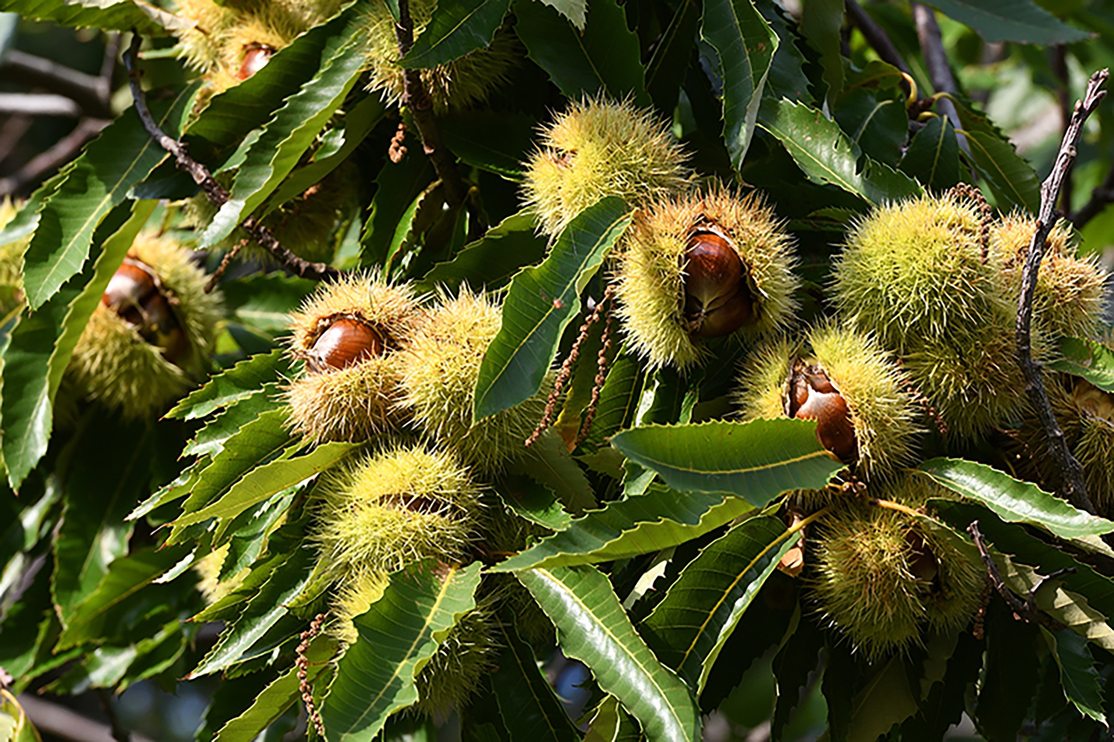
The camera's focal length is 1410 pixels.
Which lies at a shorter distance from the camera: the green leaf at x=632, y=528 or the surface at x=271, y=81? Answer in a sentence. -> The green leaf at x=632, y=528 is nearer.
Depth estimate for the brown chestnut nut at x=714, y=286, please. Measure in m. Round it. Answer in a sentence. -> The brown chestnut nut at x=714, y=286 sits about 0.46 m away.
For my depth test, please say which of the elongated chestnut leaf at x=732, y=457 and the bare twig at x=211, y=183 is the farther object. Answer in a sentence. -> The farther one is the bare twig.
Find the distance between the glossy brown nut at x=824, y=412 and the camera. Measure in m. Round it. Tell me briefly. -> 0.46 m.
